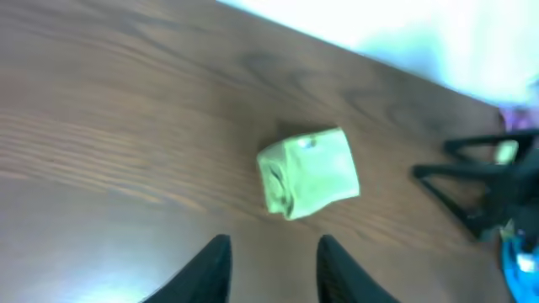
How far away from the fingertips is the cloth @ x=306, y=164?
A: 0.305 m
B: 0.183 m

A: 0.305 m

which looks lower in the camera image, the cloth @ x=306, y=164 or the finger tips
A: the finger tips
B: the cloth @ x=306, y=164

A: the finger tips

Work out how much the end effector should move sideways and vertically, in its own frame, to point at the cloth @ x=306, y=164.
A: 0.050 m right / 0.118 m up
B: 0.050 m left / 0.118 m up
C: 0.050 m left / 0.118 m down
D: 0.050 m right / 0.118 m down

D: 0.050 m right / 0.118 m down

